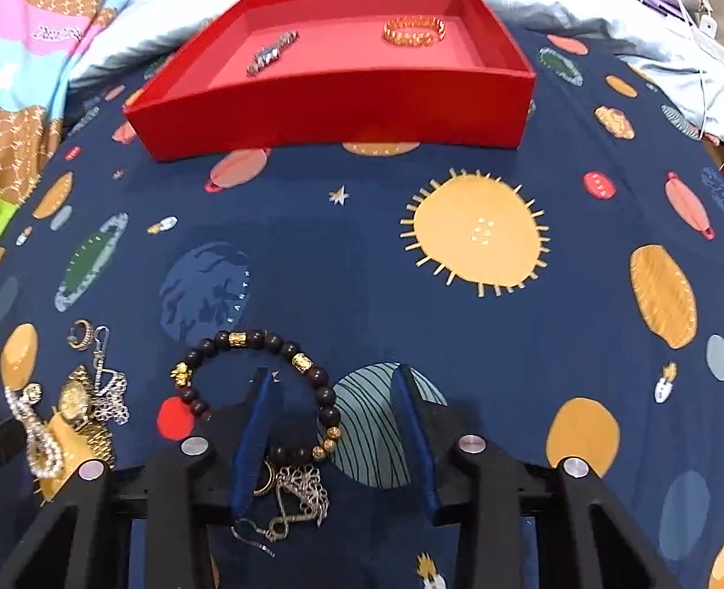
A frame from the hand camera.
whats closer to the camera the point at (393, 580) or the point at (464, 246) Answer: the point at (393, 580)
depth from camera for the point at (568, 71) Answer: 229 millimeters
Does the point at (271, 222) or the point at (501, 356) sit farther from the camera? Answer: the point at (271, 222)
What's the camera depth reading for the point at (131, 228)? Answer: 185 millimeters
What depth would a depth sensor at the camera report for the point at (180, 297)? Answer: 158 millimeters
